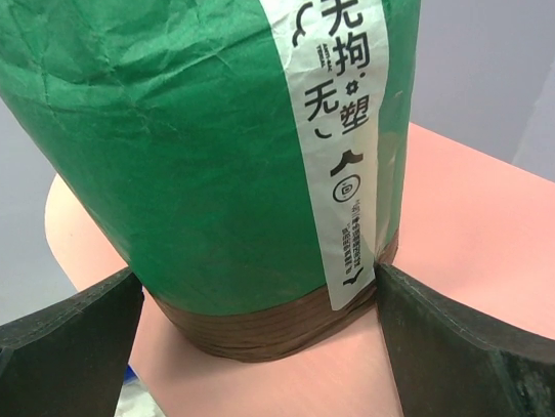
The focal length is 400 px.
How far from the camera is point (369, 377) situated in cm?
13.4

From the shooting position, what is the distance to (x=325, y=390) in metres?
0.13

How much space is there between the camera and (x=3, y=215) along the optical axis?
0.40 metres

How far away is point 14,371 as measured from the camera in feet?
0.24

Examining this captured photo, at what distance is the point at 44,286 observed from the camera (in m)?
0.49

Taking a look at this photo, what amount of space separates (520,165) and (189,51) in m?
0.55

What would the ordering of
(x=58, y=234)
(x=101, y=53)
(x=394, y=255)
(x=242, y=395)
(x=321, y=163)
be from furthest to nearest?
(x=58, y=234)
(x=394, y=255)
(x=242, y=395)
(x=321, y=163)
(x=101, y=53)

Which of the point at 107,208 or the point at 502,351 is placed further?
the point at 107,208

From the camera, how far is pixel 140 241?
0.10 m

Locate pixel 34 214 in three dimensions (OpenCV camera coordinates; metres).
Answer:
(-0.253, 0.006, 0.412)

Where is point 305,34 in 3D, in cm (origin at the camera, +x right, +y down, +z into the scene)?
(0.5, -3.0, 7.0)

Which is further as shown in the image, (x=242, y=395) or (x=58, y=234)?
(x=58, y=234)

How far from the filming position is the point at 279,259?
10.5 centimetres

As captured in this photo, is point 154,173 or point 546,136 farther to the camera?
point 546,136

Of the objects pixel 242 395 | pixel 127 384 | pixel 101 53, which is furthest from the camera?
pixel 127 384

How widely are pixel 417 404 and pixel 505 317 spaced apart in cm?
6.0

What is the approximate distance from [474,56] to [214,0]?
0.40 m

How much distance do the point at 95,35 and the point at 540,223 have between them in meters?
0.17

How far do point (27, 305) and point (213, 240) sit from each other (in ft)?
1.77

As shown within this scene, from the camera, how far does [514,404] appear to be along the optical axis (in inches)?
2.43

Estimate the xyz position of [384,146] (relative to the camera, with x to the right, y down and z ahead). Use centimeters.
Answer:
(2.6, -1.5, 9.7)

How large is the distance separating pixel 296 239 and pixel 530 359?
0.06 meters

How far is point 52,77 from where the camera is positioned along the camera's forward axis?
71 millimetres
